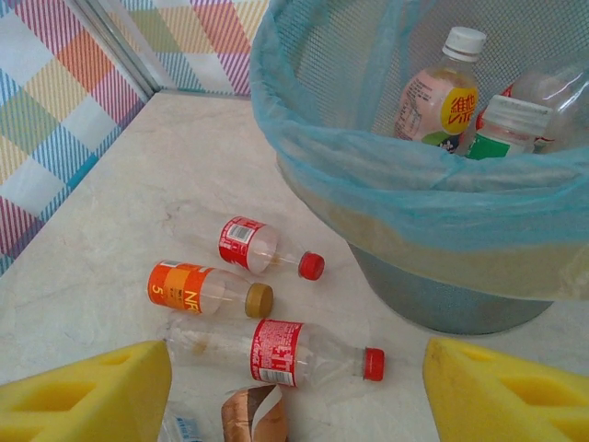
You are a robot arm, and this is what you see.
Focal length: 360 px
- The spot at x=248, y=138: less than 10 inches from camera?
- No
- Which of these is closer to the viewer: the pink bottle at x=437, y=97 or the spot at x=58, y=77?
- The pink bottle at x=437, y=97
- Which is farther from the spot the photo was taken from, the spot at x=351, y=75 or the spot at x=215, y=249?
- The spot at x=215, y=249
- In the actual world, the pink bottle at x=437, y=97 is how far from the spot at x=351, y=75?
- 3.1 inches
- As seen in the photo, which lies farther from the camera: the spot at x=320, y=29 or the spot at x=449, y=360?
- The spot at x=320, y=29
